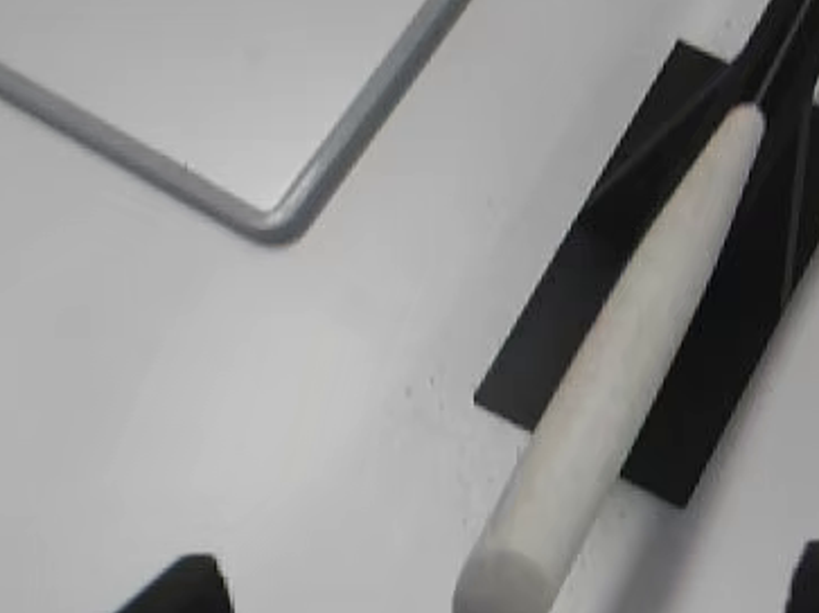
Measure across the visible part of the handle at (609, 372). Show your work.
Actual size ≈ 1.9 cm
Opposite edges: (576, 355), (656, 396)
Size in pixels = √((656 - 576)² + (396 - 355)²) = 90 px
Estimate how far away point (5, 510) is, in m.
0.35
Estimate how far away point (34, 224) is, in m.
0.38
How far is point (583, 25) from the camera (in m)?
0.41
